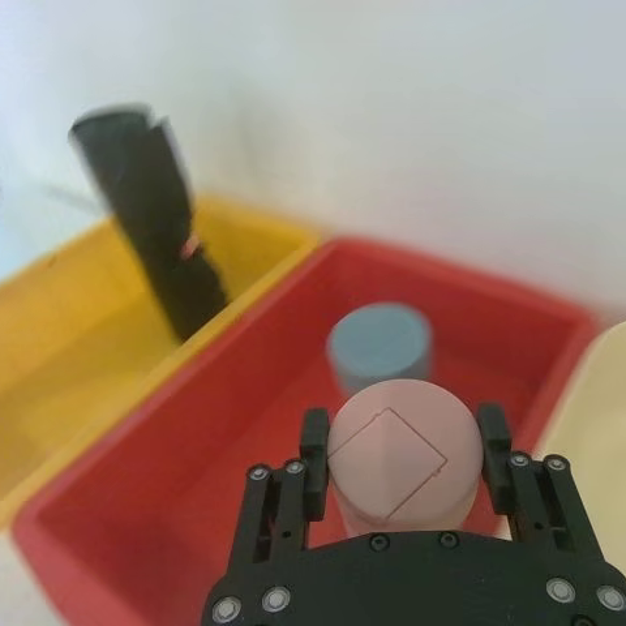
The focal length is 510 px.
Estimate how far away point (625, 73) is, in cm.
26.0
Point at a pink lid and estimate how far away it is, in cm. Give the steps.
Position in the image: (399, 457)
Edges: (329, 460), (482, 450)
Span in pixels = √((482 - 329)² + (460 - 450)²) = 153 px
Real span ≈ 4.7 cm
Depth = focal length × real span / span in pixels = 510 × 4.7 / 153 = 15.7 cm
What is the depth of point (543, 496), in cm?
14.6
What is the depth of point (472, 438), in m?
0.160
